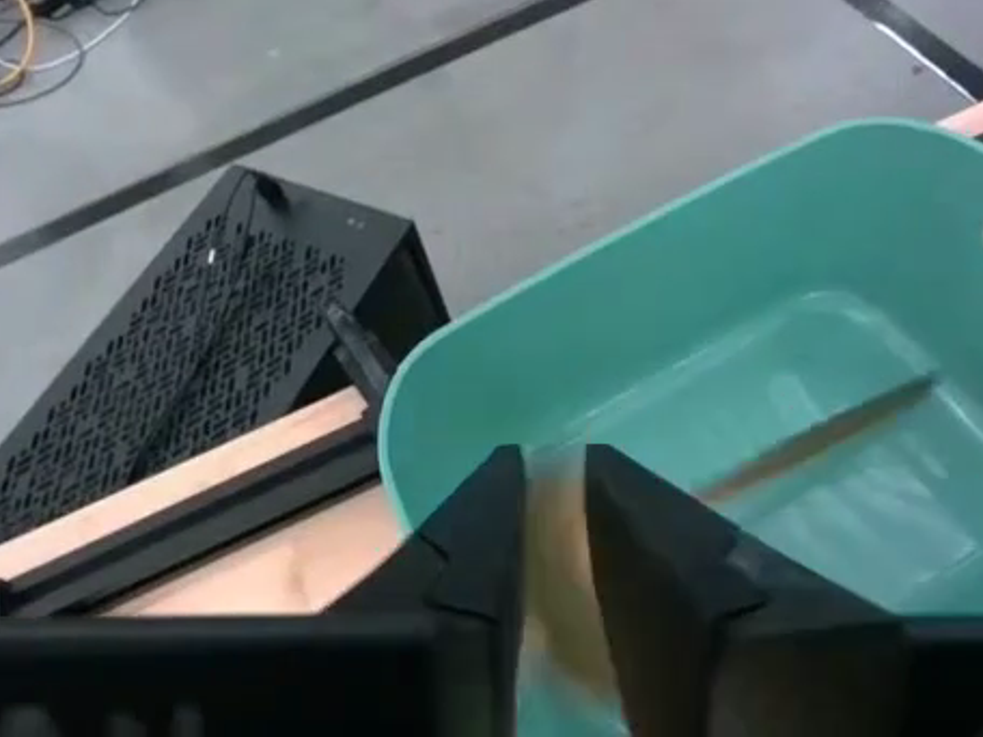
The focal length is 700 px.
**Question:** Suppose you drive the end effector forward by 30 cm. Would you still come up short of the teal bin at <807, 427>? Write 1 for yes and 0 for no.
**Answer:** 0

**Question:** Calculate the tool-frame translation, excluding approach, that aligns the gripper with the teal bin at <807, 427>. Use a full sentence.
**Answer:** In the gripper's own frame, pointing the fingers straight at the teal bin at <807, 427> calls for a shift of 10.6 cm to the right and 5.6 cm down.

